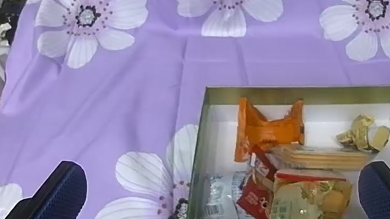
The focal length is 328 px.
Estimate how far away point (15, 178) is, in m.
0.366
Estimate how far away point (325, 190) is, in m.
0.298
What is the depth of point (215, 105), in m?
0.425
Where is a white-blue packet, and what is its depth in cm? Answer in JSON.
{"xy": [220, 196], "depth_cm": 32.1}
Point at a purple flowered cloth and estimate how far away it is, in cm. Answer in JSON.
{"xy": [269, 51], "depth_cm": 57.0}
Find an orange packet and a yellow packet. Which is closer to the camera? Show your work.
Orange packet: at (269, 130), depth: about 37.7 cm
Yellow packet: at (306, 208), depth: about 28.3 cm
Depths: 28.3 < 37.7
Closer: yellow packet
